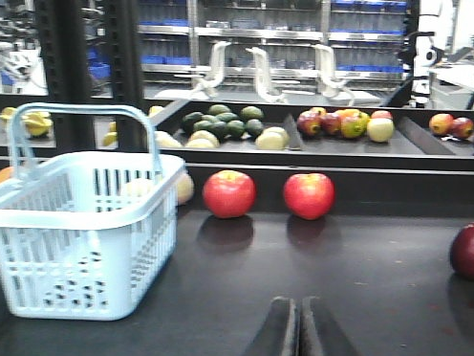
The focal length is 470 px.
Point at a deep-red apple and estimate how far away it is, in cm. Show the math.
Location: (307, 191)
Edge pixels: (284, 196), (333, 196)
Apparent size = 333 - 284 = 49 px
Actual size ~ 9.7 cm
Distance from the camera = focal length * actual size / apparent size = 470 * 9.7 / 49 = 93.0 cm
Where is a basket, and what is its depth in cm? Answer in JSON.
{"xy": [84, 243], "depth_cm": 53.5}
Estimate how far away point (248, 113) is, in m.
1.678
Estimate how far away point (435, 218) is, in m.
0.954
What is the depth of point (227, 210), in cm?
88.9
